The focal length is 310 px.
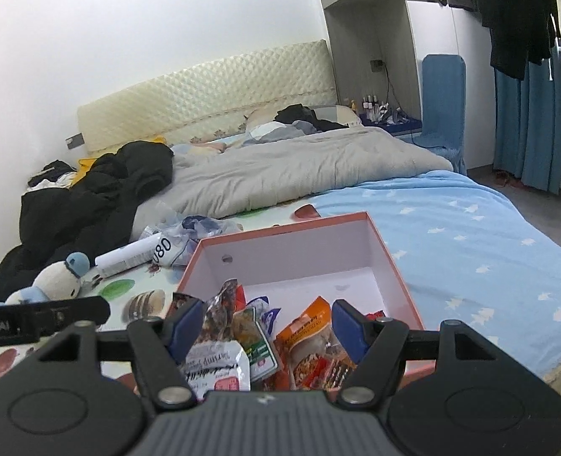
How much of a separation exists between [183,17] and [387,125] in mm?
1504

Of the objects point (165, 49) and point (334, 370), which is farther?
point (165, 49)

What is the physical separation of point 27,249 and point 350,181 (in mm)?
1023

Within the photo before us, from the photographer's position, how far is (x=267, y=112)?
1.881m

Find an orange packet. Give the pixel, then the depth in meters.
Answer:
(304, 345), 0.377 meters

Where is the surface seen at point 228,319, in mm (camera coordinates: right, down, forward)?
(-64, 115, 375)

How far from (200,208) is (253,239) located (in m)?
0.370

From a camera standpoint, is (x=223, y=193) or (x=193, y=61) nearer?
(x=223, y=193)

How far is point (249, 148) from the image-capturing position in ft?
4.022

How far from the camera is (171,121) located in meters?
1.885

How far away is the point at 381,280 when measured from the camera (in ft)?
1.539

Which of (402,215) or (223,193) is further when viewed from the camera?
(223,193)

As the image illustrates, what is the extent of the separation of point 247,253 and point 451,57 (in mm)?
1511

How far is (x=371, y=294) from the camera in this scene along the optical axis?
0.497 metres

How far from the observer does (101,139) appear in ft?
6.046

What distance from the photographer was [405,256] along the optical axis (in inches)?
22.16

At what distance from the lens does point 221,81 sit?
72.20 inches

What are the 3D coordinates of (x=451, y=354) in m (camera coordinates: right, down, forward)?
(0.044, 0.032, 0.066)
